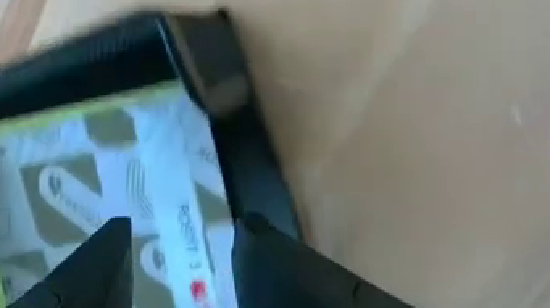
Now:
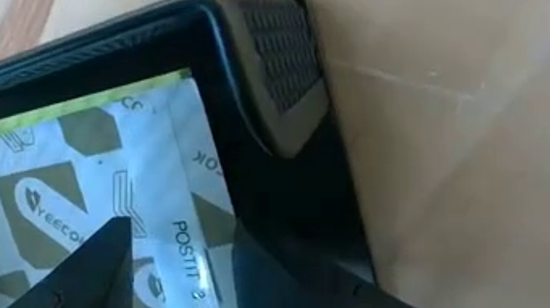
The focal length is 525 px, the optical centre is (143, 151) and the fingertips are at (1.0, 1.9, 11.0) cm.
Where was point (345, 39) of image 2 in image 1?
[261, 52]
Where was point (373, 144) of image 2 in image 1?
[287, 132]
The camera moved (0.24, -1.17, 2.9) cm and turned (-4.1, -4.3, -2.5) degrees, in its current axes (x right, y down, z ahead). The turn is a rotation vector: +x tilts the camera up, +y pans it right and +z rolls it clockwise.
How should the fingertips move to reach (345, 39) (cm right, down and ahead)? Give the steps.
In image 1: (261, 52)
Lens distortion: small
Corrected for the turn = (261, 52) rotated by (4.1, 4.3, 2.5) degrees = (311, 16)
Shift in x = 311 − 345 = -34 px
Pixels from centre = 311 − 143 = 168 px
Depth = (focal length × move right − pixels from centre × move ahead) ÷ shift = (525 × 0.24 − 168 × 2.9) ÷ (-34) = (126 − 487.2) ÷ (-34) = -361.2 ÷ (-34) = 10.6 cm
Right of the camera = (x − centre x) × depth ÷ focal length = (345 − 143) × 10.6 ÷ 525 = 4.1 cm
Down from the camera = (y − centre y) × depth ÷ focal length = (39 − 151) × 10.6 ÷ 525 = -2.3 cm
Offset = (right, down, depth) − fingertips = (4.1, -2.3, 10.6) − (1.0, 1.9, 11.0) = (3.1, -4.2, -0.4) cm
Would closing now pinch that exact spot? no
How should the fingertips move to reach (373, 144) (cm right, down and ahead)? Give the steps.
In image 1: (287, 132)
Lens distortion: small
Corrected for the turn = (287, 132) rotated by (4.1, 4.3, 2.5) degrees = (333, 101)
Shift in y = 101 − 144 = -43 px
Pixels from centre = 101 − 151 = -50 px
Depth = (focal length × move down − pixels from centre × move ahead) ÷ shift = (525 × (-1.17) − (-50) × 2.9) ÷ (-43) = (-614.25 − (-145)) ÷ (-43) = -469.25 ÷ (-43) = 10.9 cm
Right of the camera = (x − centre x) × depth ÷ focal length = (373 − 143) × 10.9 ÷ 525 = 4.8 cm
Down from the camera = (y − centre y) × depth ÷ focal length = (144 − 151) × 10.9 ÷ 525 = -0.1 cm
Offset = (right, down, depth) − fingertips = (4.8, -0.1, 10.9) − (1.0, 1.9, 11.0) = (3.8, -2.0, -0.1) cm
Would closing now pinch that exact spot? no
